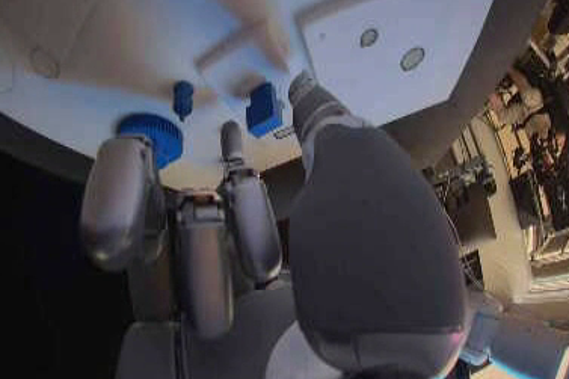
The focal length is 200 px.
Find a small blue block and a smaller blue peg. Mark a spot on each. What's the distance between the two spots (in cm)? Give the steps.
Small blue block: pixel (264, 109), depth ~ 13.0 cm
Smaller blue peg: pixel (181, 98), depth ~ 12.4 cm
Offset in the image plane ~ 5.7 cm
Depth offset = 13.0 - 12.4 = 0.6 cm
Straight-line distance = sqrt(offset in the image plane**2 + depth offset**2) = sqrt(5.7**2 + 0.6**2) = 5.7 cm
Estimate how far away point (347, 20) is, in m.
0.104
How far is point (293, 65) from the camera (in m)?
0.135
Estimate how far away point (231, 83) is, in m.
0.131
